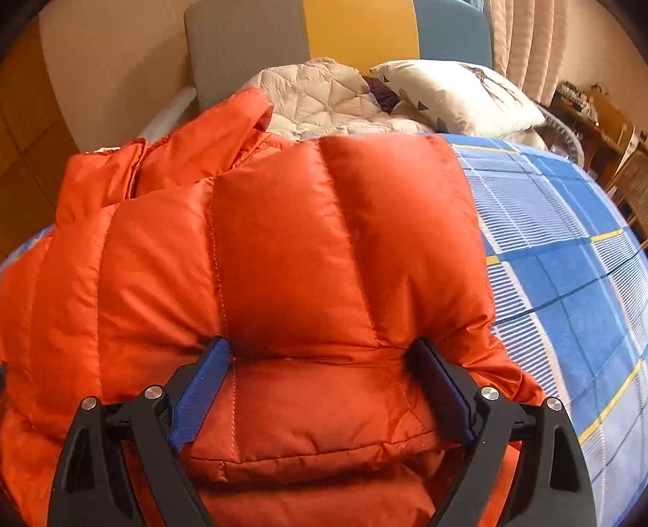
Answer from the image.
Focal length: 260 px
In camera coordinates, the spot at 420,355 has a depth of 4 in.
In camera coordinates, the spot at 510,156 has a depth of 10 in.
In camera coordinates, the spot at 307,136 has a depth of 19 in.
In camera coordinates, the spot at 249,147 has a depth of 7 in.
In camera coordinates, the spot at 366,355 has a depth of 4 in.
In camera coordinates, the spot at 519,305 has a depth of 5 in.
